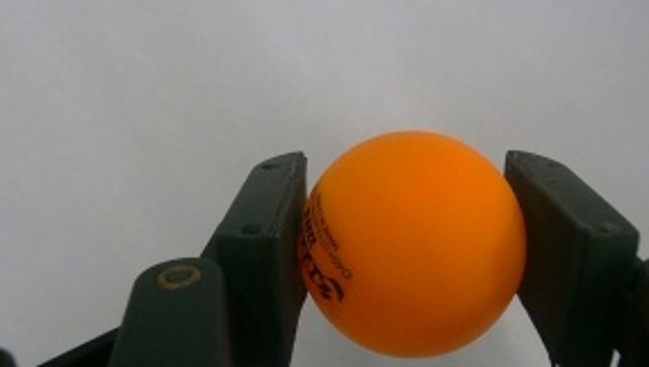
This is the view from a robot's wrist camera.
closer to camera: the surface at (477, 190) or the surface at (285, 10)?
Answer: the surface at (477, 190)
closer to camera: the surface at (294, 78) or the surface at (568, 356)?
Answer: the surface at (568, 356)
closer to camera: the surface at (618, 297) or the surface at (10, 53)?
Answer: the surface at (618, 297)
